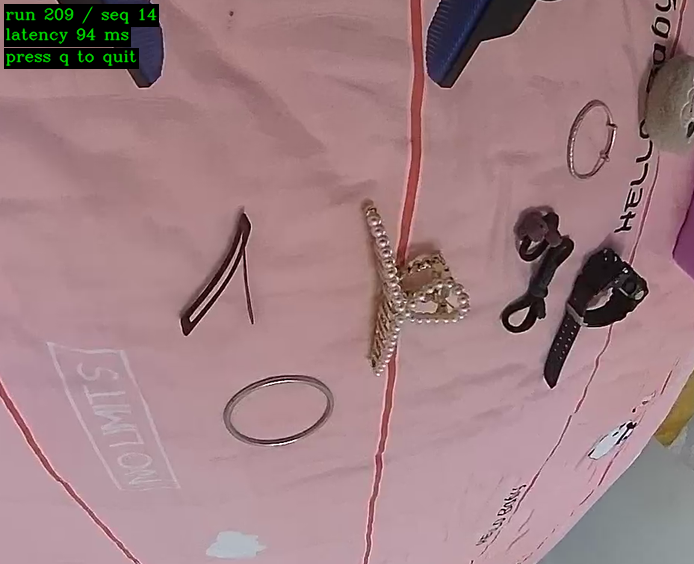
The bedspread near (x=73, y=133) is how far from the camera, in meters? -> Approx. 0.159 meters
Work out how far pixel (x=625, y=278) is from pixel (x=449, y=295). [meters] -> Approx. 0.166 meters
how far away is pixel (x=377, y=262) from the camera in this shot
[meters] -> Approx. 0.249 meters
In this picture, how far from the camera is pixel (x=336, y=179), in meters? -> Approx. 0.215 meters
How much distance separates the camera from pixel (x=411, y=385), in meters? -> Approx. 0.331 meters
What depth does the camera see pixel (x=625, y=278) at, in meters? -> Approx. 0.321 meters
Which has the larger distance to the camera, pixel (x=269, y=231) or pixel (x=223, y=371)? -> Pixel (x=223, y=371)
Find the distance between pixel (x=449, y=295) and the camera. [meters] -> Approx. 0.278 meters
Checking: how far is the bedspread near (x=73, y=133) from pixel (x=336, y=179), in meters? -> Approx. 0.123 meters
